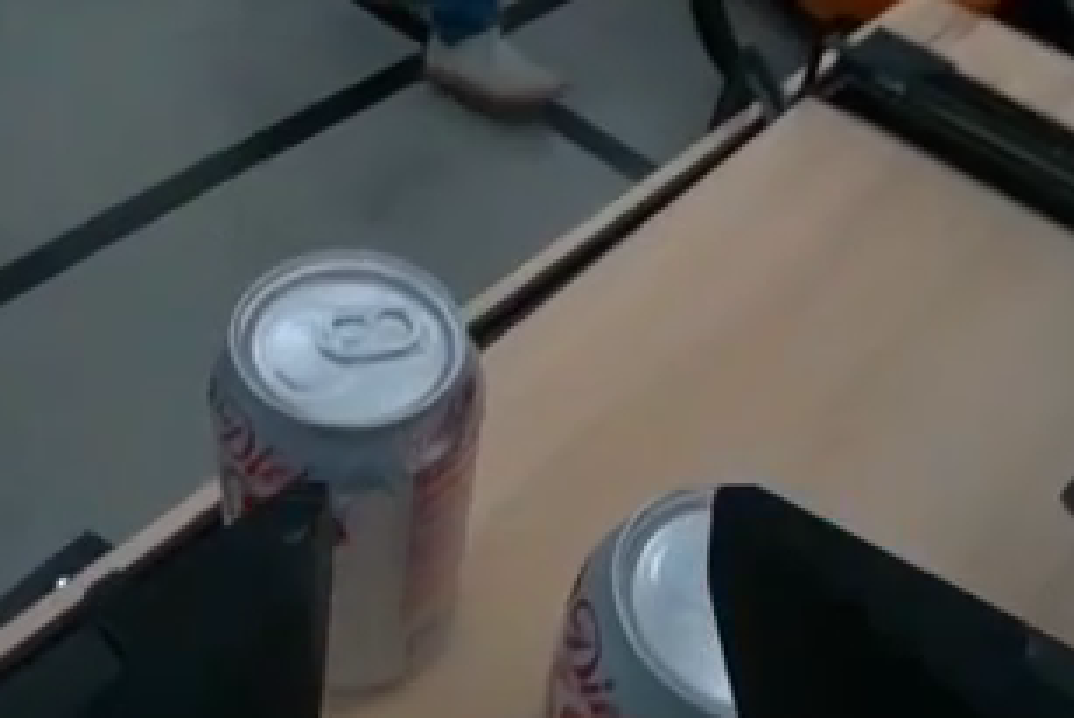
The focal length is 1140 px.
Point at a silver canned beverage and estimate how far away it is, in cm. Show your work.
Location: (344, 383)
Edges: (222, 471), (470, 471)
Size in pixels = 470 − 222 = 248 px
Real size ≈ 5.8 cm
Depth = focal length × real size / size in pixels = 1140 × 5.8 / 248 = 26.7 cm
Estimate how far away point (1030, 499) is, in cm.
39.1
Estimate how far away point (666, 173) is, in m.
0.705
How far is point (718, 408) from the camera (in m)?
0.409
